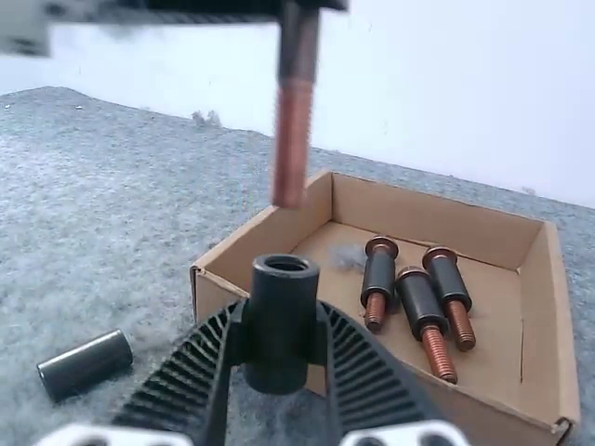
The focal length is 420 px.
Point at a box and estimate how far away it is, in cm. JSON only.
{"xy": [437, 218], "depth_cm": 28.4}
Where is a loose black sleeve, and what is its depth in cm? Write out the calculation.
Position in the image: (86, 365)
Opposite edges: (78, 347), (95, 385)
Size in pixels = √((95 - 78)² + (385 - 347)²) = 42 px
Real size ≈ 1.9 cm
Depth = focal length · real size / size in pixels = 420 · 1.9 / 42 = 19.0 cm
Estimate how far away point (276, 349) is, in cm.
11.6
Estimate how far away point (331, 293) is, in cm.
25.2
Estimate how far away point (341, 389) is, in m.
0.088
